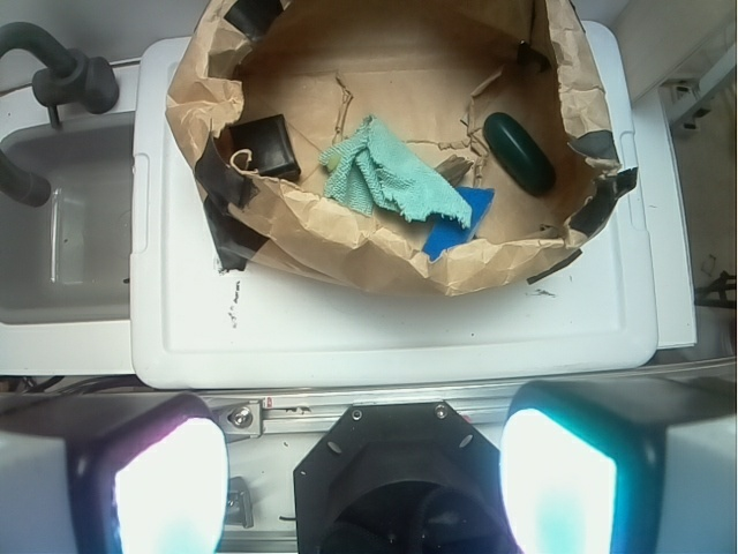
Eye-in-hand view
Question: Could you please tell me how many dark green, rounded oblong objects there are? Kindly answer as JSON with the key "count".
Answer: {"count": 1}

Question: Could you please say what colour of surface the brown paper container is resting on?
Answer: A white surface

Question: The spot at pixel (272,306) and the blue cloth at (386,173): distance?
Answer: They're about 125 mm apart.

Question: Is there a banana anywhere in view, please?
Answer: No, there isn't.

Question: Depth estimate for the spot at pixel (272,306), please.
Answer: 282 mm or so.

